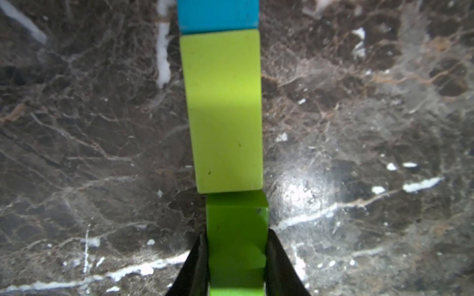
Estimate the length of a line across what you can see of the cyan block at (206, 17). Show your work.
Physical size ≈ 2.9 cm
Edges: (178, 17), (258, 17)
Size in the image = 258 − 178 = 80 px
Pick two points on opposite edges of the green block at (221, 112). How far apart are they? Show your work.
Physical size ≈ 2.9 cm
Edges: (188, 115), (261, 109)
Size in the image = √((261 − 188)² + (115 − 109)²) = 73 px
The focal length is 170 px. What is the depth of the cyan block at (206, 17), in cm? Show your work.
Depth = focal length × physical size ÷ size in the image = 170 × 2.9 ÷ 80 = 6.2 cm
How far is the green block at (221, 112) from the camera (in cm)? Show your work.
Depth = focal length × physical size ÷ size in the image = 170 × 2.9 ÷ 73 = 6.8 cm
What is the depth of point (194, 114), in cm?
6.7
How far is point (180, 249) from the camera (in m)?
0.100
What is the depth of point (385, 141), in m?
0.083
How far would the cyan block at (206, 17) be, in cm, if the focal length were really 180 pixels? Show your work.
Depth = focal length × physical size ÷ size in the image = 180 × 2.9 ÷ 80 = 6.5 cm
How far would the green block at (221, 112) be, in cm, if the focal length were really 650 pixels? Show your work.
Depth = focal length × physical size ÷ size in the image = 650 × 2.9 ÷ 73 = 25.8 cm
